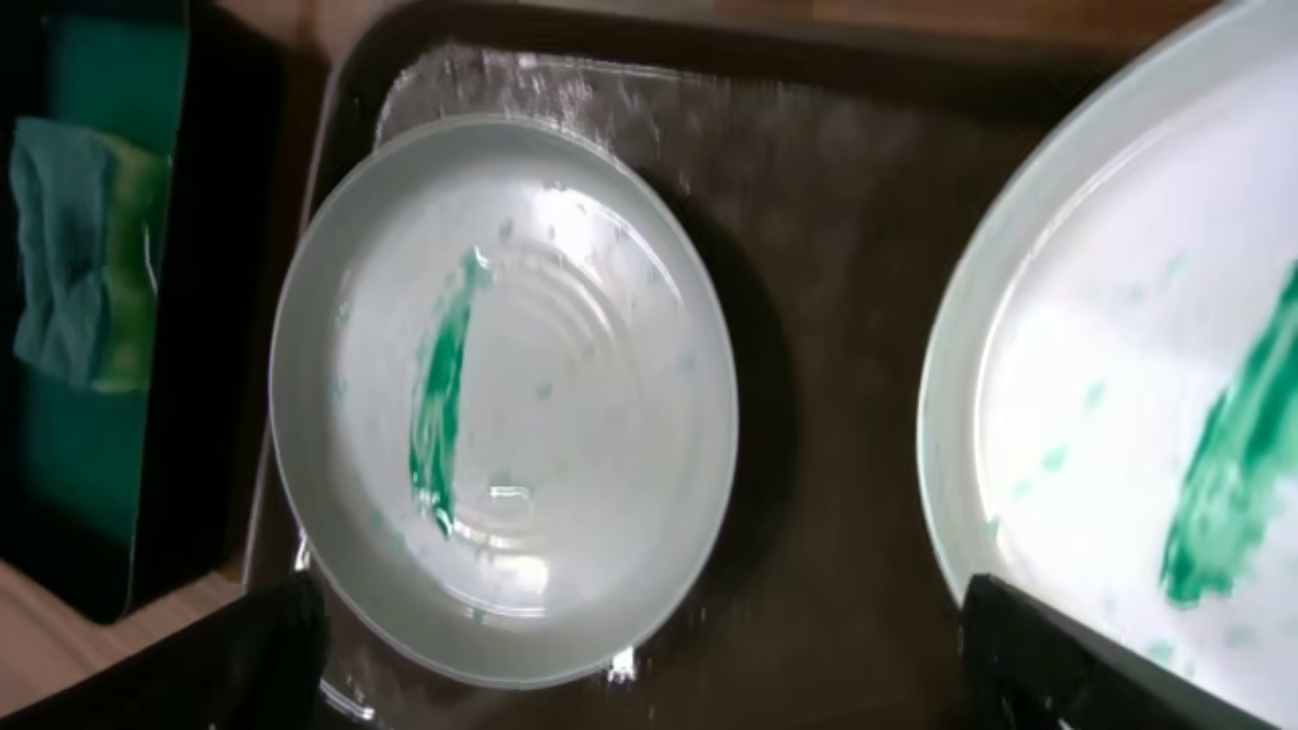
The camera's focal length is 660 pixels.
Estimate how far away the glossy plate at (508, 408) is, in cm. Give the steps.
True size ≈ 18.4 cm
Edge pixels: (503, 118), (503, 686)
Apparent size = 686 - 118 = 568 px
Distance from the camera = focal length * true size / apparent size = 660 * 18.4 / 568 = 21.4 cm
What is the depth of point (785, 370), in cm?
19.4
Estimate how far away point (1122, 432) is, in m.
0.15
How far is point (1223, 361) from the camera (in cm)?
14.4
